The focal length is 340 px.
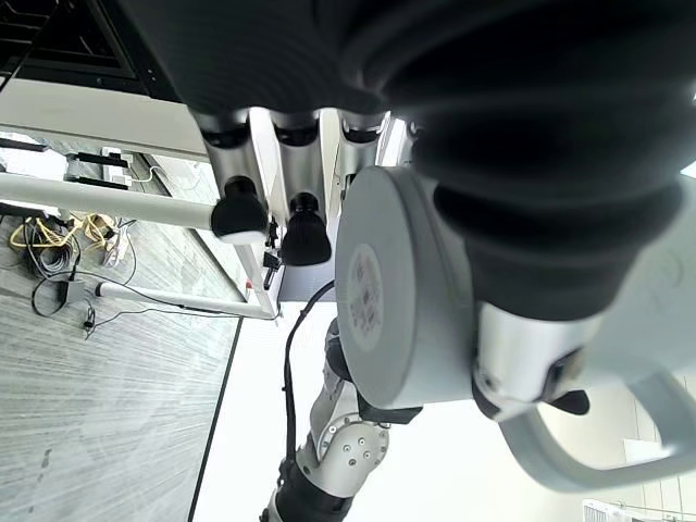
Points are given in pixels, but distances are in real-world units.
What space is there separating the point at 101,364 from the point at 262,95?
160.9 cm

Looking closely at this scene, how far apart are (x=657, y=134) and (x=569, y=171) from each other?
0.010 m

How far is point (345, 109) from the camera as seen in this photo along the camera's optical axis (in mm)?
87

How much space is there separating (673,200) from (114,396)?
1.809 m

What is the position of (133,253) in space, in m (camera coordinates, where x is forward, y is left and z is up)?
(1.386, 0.908, 0.119)

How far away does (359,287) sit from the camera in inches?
4.17

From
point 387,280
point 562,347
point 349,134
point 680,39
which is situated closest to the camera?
point 680,39

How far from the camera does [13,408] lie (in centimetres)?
95.2

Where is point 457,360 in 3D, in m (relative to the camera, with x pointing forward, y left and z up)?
(0.081, -0.025, -0.019)

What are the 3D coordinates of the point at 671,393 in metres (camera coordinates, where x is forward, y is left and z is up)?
(0.095, -0.090, -0.031)

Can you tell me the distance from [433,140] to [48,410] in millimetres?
1500

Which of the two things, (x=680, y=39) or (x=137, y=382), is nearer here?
(x=680, y=39)

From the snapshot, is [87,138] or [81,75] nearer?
[81,75]

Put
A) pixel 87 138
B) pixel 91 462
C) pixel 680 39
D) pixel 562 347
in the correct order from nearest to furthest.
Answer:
1. pixel 680 39
2. pixel 562 347
3. pixel 87 138
4. pixel 91 462

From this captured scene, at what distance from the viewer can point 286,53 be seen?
6.3 cm

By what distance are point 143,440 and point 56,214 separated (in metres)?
1.290

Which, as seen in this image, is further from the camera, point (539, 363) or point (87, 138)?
point (87, 138)

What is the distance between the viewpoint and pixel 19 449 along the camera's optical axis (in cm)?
99.0

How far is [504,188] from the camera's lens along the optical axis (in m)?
0.050

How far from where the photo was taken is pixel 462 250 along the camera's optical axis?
0.239ft

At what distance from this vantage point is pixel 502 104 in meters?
0.045

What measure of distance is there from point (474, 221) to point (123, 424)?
1930 millimetres

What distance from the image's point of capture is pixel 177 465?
2.230 m
